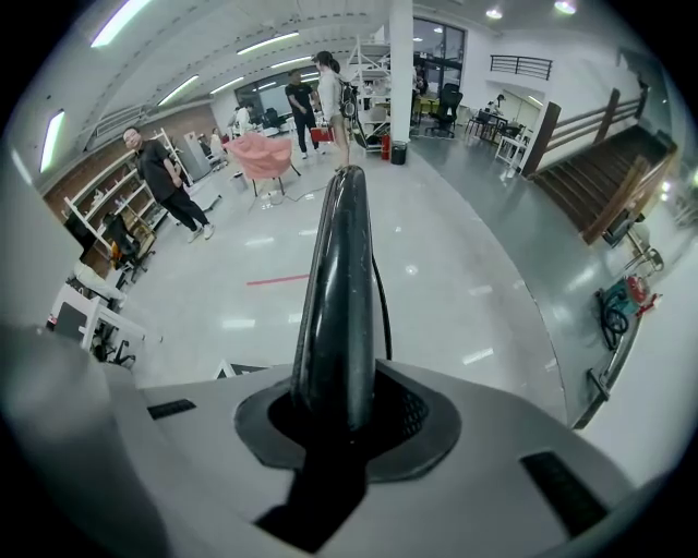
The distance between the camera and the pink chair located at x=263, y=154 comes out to 1.59 m.
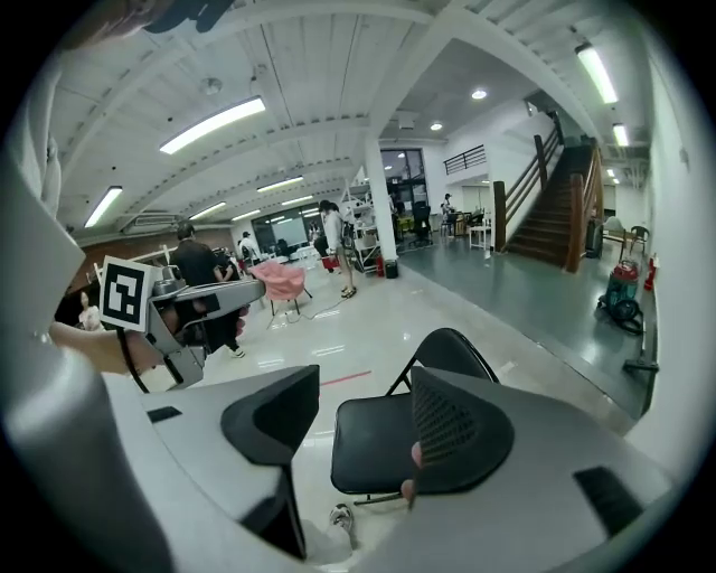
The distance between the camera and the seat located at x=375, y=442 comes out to 0.50 m.
